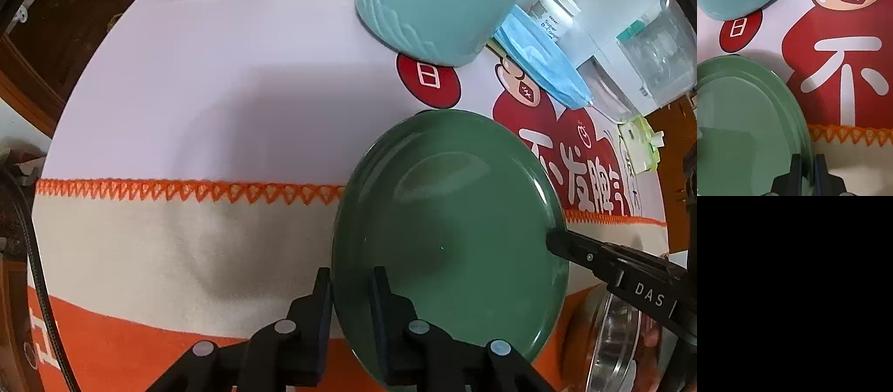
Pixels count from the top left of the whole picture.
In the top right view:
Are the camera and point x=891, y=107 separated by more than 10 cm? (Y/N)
Y
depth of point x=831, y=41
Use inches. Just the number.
6.2
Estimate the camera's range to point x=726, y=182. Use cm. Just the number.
15.1
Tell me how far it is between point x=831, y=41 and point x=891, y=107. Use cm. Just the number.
7.3
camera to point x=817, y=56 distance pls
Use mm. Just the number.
158
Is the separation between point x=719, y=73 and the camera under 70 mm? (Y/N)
N
